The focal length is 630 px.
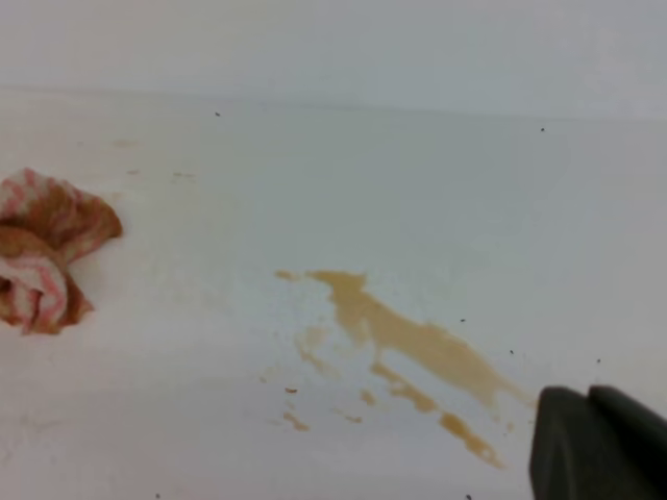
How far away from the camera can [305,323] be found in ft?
1.174

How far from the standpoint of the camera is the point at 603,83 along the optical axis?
1.835ft

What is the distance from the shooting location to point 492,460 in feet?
0.982

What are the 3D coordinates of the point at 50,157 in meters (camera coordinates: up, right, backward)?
(0.081, -0.199, -0.468)

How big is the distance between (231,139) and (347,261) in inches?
6.83

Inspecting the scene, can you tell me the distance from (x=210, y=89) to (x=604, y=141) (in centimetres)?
34.6

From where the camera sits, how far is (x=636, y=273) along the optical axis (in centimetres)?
41.9

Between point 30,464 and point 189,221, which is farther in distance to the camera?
point 189,221

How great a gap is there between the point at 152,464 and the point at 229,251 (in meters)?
0.156

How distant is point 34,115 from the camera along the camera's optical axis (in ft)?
1.685

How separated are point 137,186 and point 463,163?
254mm

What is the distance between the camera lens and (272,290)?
37.8cm

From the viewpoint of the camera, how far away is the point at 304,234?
0.423 metres

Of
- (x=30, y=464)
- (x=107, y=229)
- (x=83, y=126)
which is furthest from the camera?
(x=83, y=126)

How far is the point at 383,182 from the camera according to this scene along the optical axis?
0.481 metres

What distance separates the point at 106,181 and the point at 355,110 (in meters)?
0.231

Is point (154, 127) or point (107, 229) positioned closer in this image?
point (107, 229)

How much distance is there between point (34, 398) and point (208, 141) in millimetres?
267

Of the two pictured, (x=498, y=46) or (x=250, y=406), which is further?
(x=498, y=46)

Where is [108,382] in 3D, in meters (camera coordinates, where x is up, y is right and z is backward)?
(-0.056, -0.105, -0.313)

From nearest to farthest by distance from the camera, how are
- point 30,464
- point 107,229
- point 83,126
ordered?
point 30,464, point 107,229, point 83,126

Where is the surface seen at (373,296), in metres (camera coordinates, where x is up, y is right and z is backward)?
(-0.017, 0.031, -0.382)

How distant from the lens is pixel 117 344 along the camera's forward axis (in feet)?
1.094
